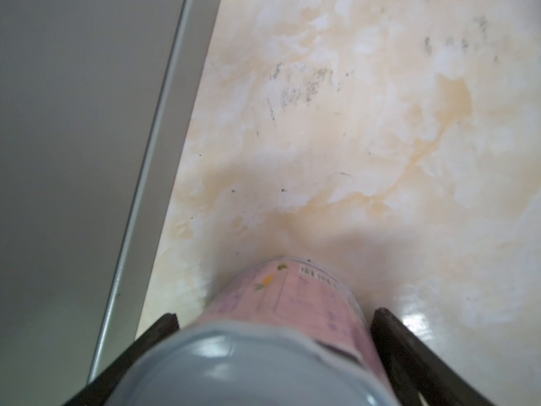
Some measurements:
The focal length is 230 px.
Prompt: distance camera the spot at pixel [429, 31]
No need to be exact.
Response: approx. 10 cm

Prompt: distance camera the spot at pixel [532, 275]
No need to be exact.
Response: approx. 9 cm

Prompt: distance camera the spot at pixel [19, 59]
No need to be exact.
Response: approx. 5 cm

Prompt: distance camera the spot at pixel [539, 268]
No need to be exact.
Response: approx. 9 cm

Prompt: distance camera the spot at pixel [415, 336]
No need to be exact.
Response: approx. 8 cm

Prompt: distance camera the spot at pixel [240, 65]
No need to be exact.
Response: approx. 11 cm

